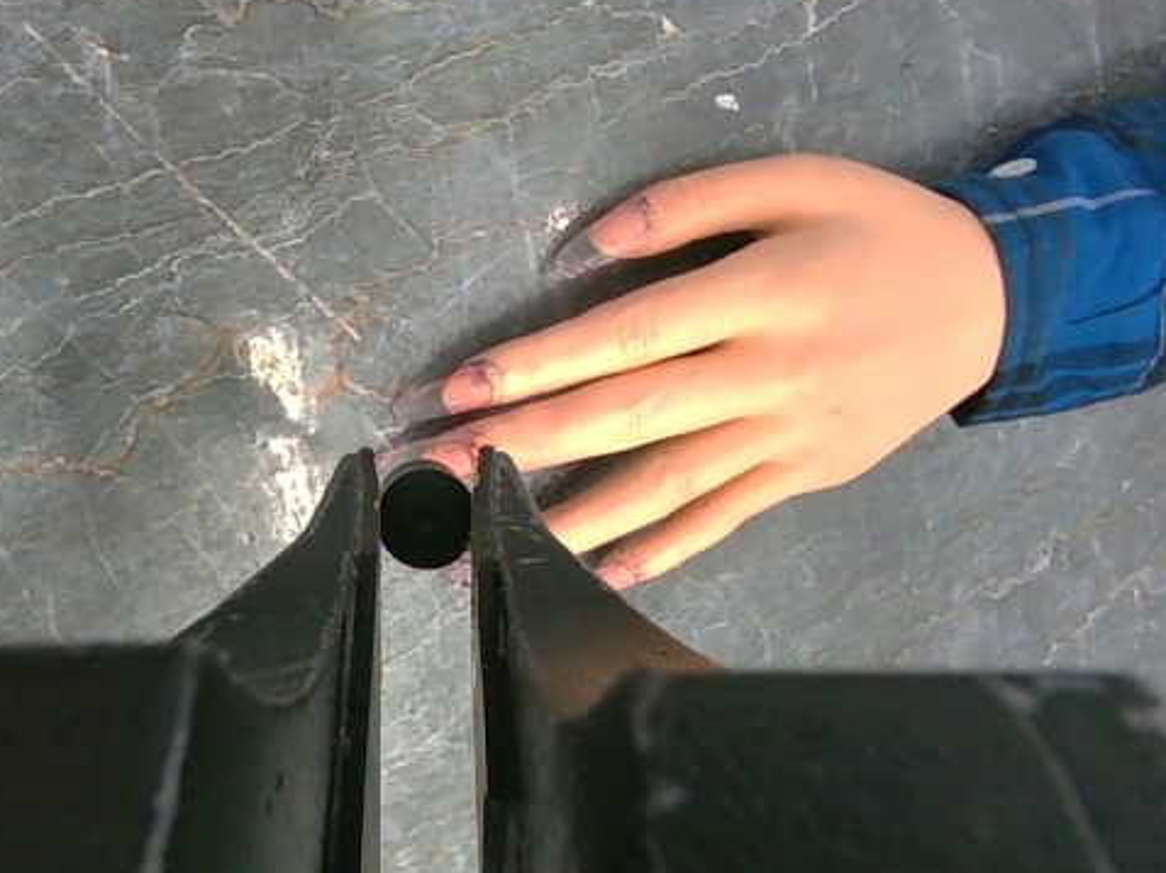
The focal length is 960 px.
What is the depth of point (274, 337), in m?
0.21
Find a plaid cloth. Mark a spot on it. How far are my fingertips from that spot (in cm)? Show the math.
Where the fingertips would meet: pixel (435, 478), depth ≈ 14.9 cm
Plaid cloth: pixel (1096, 210), depth ≈ 25.7 cm
Forward = object depth - fingertip depth = 25.7 - 14.9 = 10.8 cm
Right of the fingertips ≈ 17.9 cm
Down from the fingertips ≈ -5.9 cm
Distance = √(forward² + right² + down²) = √(10.8² + 17.9² + (-5.9)²) = 21.7 cm
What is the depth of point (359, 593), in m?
0.10
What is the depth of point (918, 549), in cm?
31.1
